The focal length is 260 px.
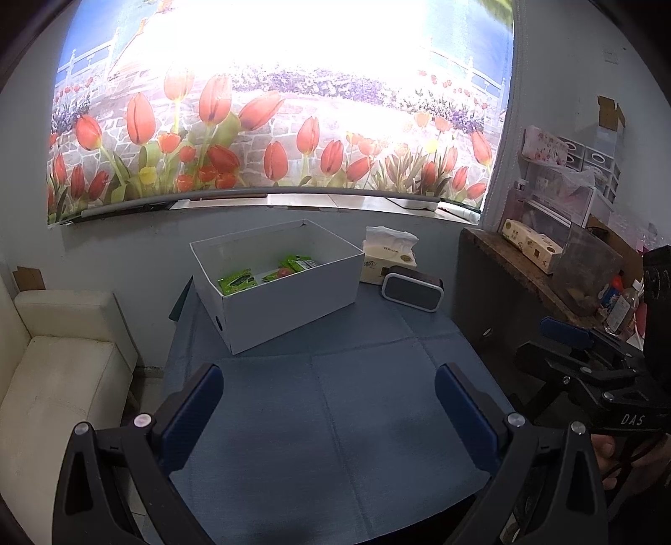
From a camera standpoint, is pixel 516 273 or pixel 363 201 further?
pixel 363 201

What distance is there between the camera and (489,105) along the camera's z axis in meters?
0.584

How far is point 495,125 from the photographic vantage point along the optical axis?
63.0 cm

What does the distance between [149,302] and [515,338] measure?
5.874 ft

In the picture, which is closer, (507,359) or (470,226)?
(470,226)

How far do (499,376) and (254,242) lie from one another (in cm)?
143.4

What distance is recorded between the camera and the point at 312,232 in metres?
0.605

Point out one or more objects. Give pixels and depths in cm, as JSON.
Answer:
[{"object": "white box", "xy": [289, 302], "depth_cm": 42.3}, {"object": "blue tabletop", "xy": [357, 411], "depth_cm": 34.4}]

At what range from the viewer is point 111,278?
0.622m

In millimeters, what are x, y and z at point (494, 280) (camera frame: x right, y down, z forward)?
(753, -46, 1029)

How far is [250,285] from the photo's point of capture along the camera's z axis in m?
0.484

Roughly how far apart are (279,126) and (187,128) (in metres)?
0.225

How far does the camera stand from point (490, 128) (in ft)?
2.091

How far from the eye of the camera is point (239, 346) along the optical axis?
15.55 inches

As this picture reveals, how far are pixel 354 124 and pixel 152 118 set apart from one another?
1.676ft

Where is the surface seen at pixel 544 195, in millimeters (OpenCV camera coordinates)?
(806, -357, 678)

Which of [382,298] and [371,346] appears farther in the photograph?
[382,298]

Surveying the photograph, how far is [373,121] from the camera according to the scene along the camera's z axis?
566 mm
